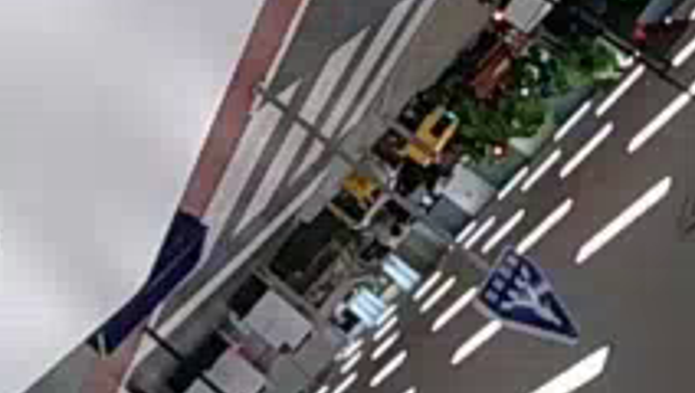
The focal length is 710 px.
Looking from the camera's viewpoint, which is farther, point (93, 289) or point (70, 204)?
point (93, 289)

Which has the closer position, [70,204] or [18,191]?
[18,191]

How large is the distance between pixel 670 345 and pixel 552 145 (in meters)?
6.207

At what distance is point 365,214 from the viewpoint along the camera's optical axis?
9291 millimetres

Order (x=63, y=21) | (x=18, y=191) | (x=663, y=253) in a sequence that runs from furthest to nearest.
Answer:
(x=663, y=253) > (x=18, y=191) > (x=63, y=21)

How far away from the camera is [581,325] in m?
6.103

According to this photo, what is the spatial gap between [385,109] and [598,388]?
406.7 cm

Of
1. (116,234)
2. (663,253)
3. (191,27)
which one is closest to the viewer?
(191,27)

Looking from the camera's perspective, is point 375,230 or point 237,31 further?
point 375,230

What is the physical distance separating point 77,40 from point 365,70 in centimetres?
554.3

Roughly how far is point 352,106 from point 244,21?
19.409ft

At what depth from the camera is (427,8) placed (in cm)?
635.3

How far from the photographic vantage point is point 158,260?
7.719 feet

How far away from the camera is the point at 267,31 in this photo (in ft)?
11.172

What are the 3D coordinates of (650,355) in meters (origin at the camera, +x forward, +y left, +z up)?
(4.810, -1.813, -0.967)

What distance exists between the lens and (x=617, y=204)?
7505 mm

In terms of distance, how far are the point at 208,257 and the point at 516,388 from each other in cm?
271.6

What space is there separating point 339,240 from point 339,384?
6.459 ft

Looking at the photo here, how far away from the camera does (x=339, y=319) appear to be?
9.901m

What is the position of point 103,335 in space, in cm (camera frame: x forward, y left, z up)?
(226.5, 80.6, -46.3)

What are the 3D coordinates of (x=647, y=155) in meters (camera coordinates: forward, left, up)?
(7.880, -2.981, 0.434)

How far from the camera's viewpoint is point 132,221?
0.772 m

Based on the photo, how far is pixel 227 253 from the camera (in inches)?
247.87
